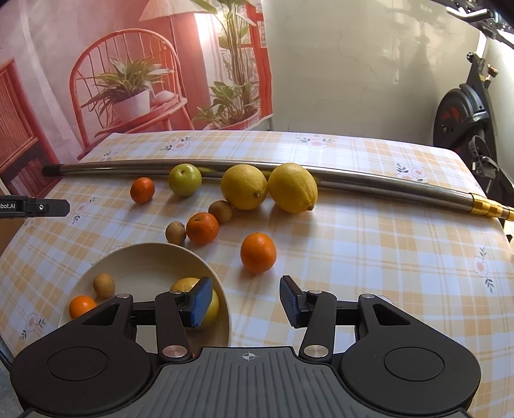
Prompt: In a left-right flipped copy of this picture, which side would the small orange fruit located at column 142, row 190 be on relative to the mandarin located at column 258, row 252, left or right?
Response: right

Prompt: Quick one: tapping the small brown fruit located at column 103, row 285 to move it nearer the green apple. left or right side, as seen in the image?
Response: left

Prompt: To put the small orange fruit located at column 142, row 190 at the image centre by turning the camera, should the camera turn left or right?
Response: left

